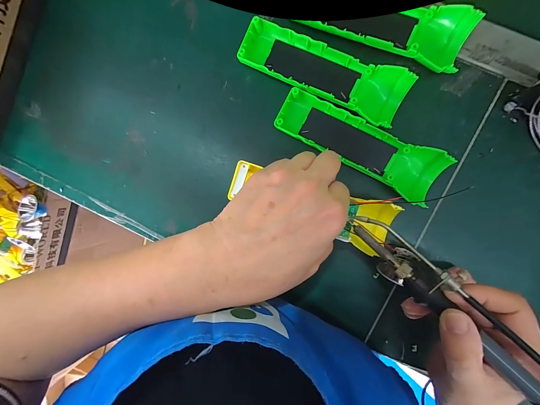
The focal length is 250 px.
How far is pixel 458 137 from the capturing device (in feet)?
0.783

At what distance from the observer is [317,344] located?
17.9cm

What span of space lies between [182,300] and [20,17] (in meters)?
0.349

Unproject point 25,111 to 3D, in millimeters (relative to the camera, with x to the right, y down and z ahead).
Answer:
(-283, -105, 284)

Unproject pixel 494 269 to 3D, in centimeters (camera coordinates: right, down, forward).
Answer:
(23.0, 6.9, 25.2)

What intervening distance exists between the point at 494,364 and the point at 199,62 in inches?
14.21

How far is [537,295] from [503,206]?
9.5 cm

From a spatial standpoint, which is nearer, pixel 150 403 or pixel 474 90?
pixel 150 403

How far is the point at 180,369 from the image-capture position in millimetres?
132

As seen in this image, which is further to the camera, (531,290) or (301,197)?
(531,290)

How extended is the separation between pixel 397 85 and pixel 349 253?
0.556ft

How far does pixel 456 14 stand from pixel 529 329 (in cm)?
25.5

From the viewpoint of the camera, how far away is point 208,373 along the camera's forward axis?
13.4 centimetres

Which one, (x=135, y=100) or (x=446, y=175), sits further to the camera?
(x=135, y=100)

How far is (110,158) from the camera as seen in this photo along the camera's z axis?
0.918ft

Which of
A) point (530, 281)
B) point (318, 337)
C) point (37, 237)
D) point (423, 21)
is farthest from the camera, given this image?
point (37, 237)

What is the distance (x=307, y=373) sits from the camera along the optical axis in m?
0.125

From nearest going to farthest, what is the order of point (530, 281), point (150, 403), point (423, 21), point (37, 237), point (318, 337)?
point (150, 403)
point (318, 337)
point (423, 21)
point (530, 281)
point (37, 237)

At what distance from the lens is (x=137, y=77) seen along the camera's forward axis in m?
0.271

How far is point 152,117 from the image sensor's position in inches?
10.67

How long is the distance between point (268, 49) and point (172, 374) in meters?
0.279

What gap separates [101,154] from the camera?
28.0cm

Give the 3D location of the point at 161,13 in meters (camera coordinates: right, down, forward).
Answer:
(-0.118, -0.204, 0.265)
